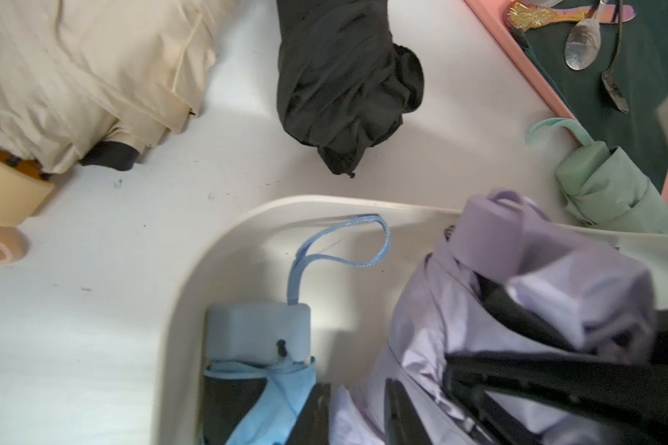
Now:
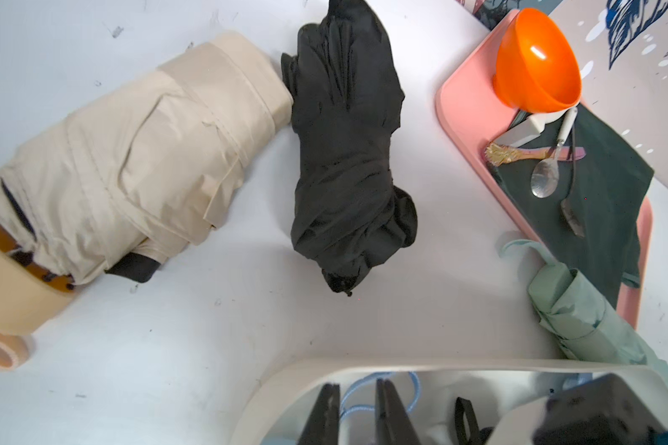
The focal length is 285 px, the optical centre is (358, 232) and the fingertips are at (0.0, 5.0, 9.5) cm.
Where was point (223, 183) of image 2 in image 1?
[188, 48]
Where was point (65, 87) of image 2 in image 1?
out of view
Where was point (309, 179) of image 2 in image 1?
[288, 36]
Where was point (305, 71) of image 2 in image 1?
out of view
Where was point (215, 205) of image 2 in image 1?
[184, 77]
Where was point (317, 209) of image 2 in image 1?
[299, 66]
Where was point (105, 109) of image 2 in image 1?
out of view
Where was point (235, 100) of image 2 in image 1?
out of view
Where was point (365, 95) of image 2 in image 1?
out of view
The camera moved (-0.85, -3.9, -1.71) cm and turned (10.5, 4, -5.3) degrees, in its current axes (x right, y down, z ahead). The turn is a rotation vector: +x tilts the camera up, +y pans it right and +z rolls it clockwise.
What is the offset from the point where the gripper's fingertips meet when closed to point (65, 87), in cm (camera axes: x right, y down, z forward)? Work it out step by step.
Match in image 1: out of view, so can't triangulate
Depth by eye: about 16.5 cm
Right of the camera: about -17.1 cm
Down from the camera: about -7.9 cm
From the fingertips = (right, down, depth) - fingertips = (-17.1, -7.9, 16.5) - (0.0, 5.0, 9.5) = (-17.1, -12.9, 7.0) cm
Between the fingers? no
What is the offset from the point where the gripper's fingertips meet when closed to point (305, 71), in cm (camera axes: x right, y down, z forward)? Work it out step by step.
Match in image 1: out of view, so can't triangulate
Depth by eye: about 19.0 cm
Right of the camera: about -3.5 cm
Down from the camera: about -10.1 cm
From the fingertips = (right, down, depth) - fingertips = (-3.5, -10.1, 19.0) - (0.0, 5.0, 9.5) = (-3.5, -15.1, 9.5) cm
Between the fingers? no
